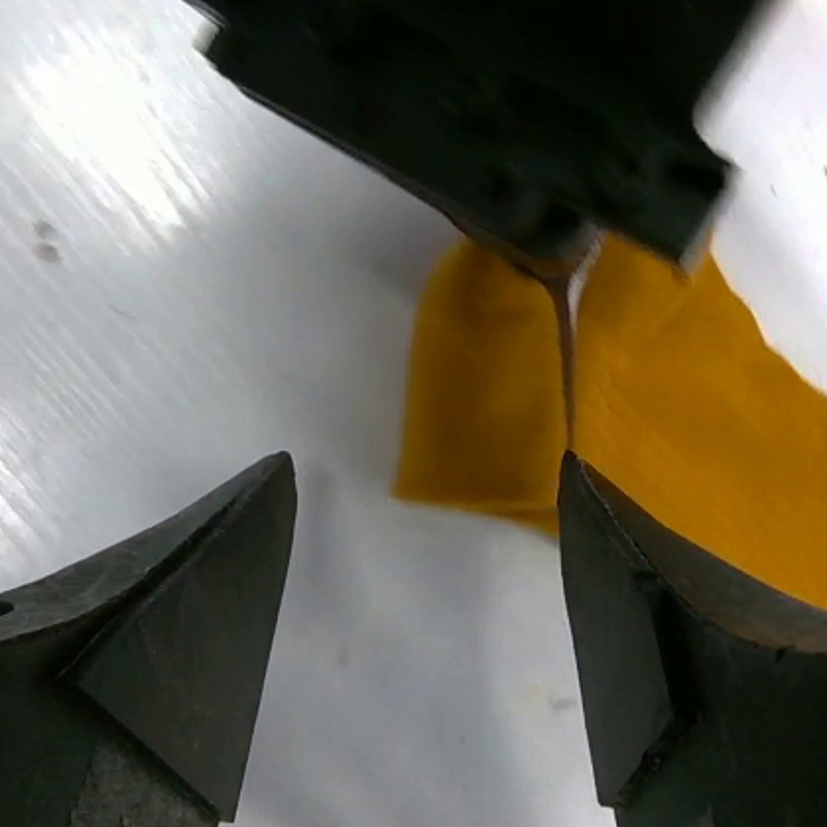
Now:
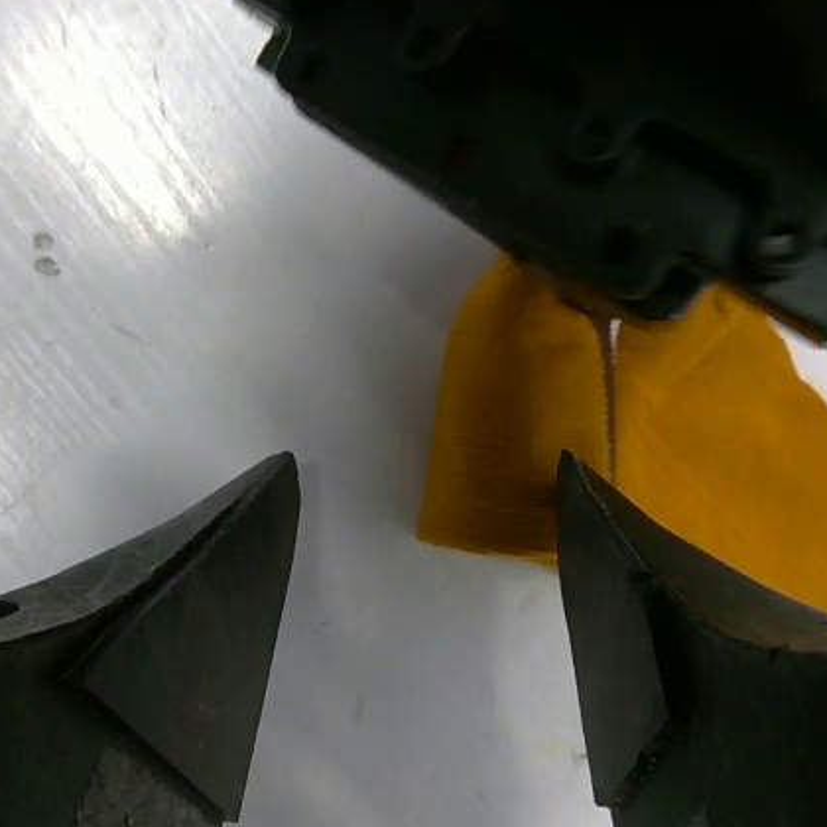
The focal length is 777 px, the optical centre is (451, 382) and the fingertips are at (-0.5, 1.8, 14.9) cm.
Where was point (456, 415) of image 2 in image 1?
[424, 378]
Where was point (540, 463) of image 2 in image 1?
[501, 421]
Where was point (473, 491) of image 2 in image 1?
[443, 450]
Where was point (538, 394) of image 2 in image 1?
[496, 357]
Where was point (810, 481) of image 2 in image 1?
[777, 444]
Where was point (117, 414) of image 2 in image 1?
[114, 386]
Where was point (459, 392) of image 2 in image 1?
[426, 357]
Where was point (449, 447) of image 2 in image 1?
[419, 409]
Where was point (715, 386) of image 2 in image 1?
[680, 354]
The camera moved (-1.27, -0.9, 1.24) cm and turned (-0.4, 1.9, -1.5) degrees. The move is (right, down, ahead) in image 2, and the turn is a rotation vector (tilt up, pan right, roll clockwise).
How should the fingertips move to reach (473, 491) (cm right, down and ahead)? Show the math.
In image 1: (443, 450)
Lens distortion: small
Corrected for the turn = (443, 450) rotated by (0.4, -1.9, 1.5) degrees = (416, 444)
Shift in x = 416 − 473 = -57 px
Pixels from centre = 416 − 451 = -35 px
Depth = (focal length × move right − pixels from centre × move ahead) / shift = (777 × (-1.27) − (-35) × 1.24) / (-57) = (-986.79 − (-43.4)) / (-57) = -943.39 / (-57) = 16.6 cm
Right of the camera = (x − centre x) × depth / focal length = (473 − 451) × 16.6 / 777 = 0.5 cm
Down from the camera = (y − centre y) × depth / focal length = (491 − 382) × 16.6 / 777 = 2.3 cm
From the fingertips = (right, down, depth) − fingertips = (0.5, 2.3, 16.6) − (-0.5, 1.8, 14.9) = (1.0, 0.5, 1.7) cm
Would closing now pinch that exact spot? maybe
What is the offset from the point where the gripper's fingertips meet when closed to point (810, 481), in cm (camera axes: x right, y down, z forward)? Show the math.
In image 1: (777, 444)
Lens distortion: small
Corrected for the turn = (777, 444) rotated by (0.4, -1.9, 1.5) degrees = (745, 446)
Shift in x = 745 − 810 = -65 px
Pixels from centre = 745 − 451 = 294 px
Depth = (focal length × move right − pixels from centre × move ahead) / shift = (777 × (-1.27) − 294 × 1.24) / (-65) = (-986.79 − 364.56) / (-65) = -1351.35 / (-65) = 20.8 cm
Right of the camera = (x − centre x) × depth / focal length = (810 − 451) × 20.8 / 777 = 9.6 cm
Down from the camera = (y − centre y) × depth / focal length = (481 − 382) × 20.8 / 777 = 2.7 cm
From the fingertips = (right, down, depth) − fingertips = (9.6, 2.7, 20.8) − (-0.5, 1.8, 14.9) = (10.1, 0.9, 5.9) cm
Would closing now pinch that exact spot? no
